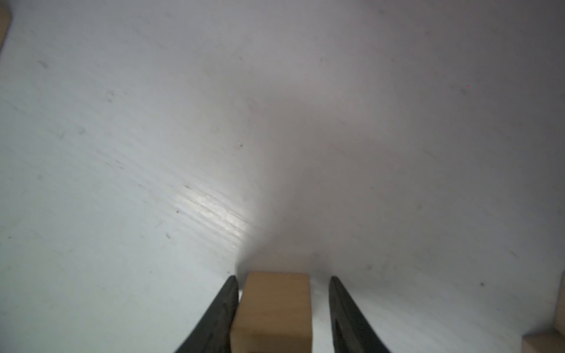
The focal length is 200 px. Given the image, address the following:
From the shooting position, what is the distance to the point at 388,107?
0.08m

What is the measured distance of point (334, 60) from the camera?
7.5 centimetres

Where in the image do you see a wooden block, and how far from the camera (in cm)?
(275,312), 7.7 cm

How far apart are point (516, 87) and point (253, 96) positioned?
99 mm

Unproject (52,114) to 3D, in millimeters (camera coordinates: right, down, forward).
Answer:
(-97, -24, 83)

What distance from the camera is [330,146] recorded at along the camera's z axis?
8.3cm

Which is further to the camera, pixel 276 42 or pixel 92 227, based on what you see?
pixel 92 227

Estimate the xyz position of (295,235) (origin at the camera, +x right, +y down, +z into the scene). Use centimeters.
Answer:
(0.5, 2.6, 9.4)

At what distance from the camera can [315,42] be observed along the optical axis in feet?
0.24

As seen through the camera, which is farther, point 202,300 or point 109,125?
point 202,300

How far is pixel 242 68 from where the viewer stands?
7.6 cm

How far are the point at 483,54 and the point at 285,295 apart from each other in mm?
115

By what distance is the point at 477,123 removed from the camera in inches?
3.04

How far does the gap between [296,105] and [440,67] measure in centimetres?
5.5

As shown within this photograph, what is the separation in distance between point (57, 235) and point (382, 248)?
6.19 inches

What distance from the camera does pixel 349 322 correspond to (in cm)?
6.8

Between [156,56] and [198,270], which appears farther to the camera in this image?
[198,270]

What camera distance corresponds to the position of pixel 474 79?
0.07m
